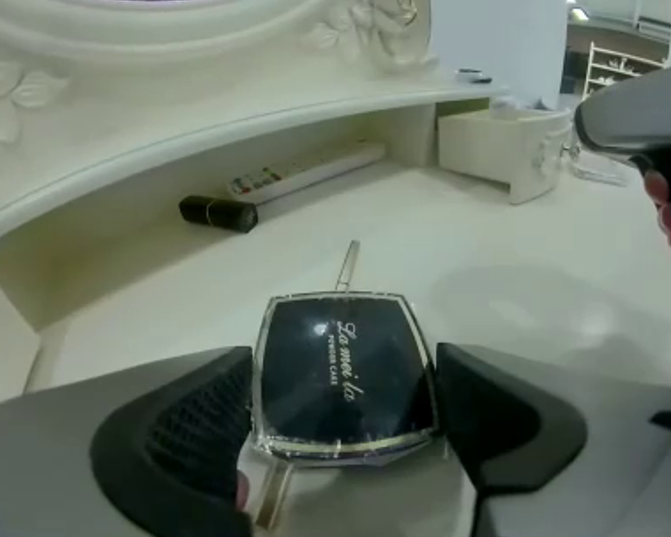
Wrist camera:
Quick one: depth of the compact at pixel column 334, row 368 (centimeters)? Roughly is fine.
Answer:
10 centimeters
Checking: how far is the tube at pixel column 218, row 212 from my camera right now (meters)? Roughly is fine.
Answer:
0.21 meters
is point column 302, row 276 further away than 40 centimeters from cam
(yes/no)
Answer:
No
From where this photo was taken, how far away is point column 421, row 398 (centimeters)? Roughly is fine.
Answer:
10 centimeters
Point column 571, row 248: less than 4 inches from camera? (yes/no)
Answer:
No
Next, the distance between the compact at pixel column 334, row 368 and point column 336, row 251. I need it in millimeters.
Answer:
100 millimeters
